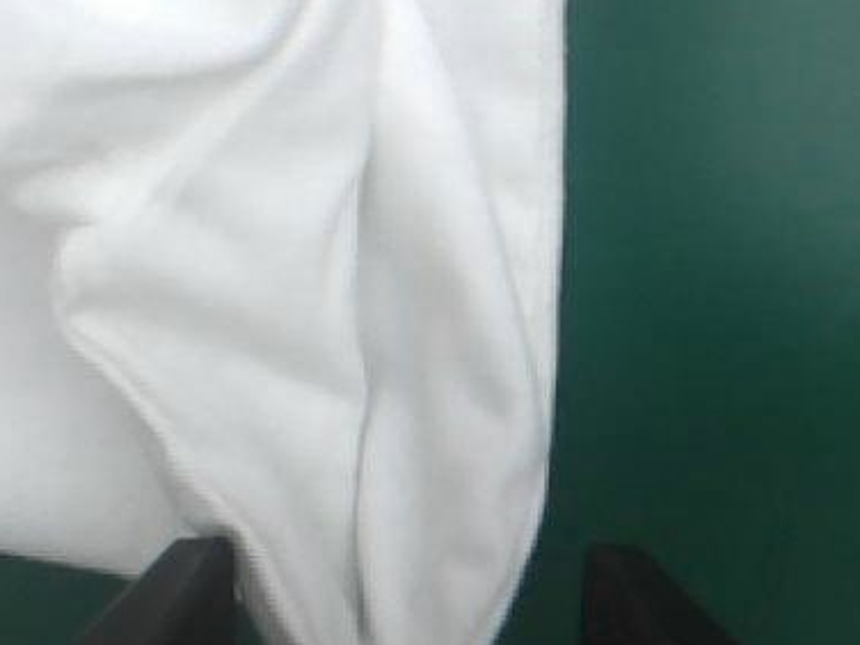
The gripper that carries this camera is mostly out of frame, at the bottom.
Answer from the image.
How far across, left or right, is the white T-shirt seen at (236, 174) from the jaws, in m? 0.018 meters to the left
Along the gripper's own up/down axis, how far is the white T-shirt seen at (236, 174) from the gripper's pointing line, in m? 0.047 meters up
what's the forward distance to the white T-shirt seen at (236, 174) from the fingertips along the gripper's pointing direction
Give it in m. 0.012 meters
